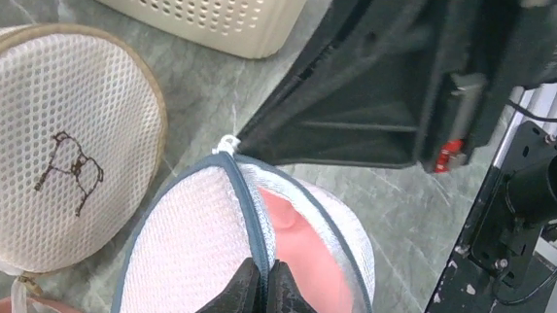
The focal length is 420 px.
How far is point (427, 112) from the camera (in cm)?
16.1
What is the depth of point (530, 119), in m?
0.498
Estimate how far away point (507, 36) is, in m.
0.130
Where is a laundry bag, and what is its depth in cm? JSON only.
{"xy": [22, 123], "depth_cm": 22.6}
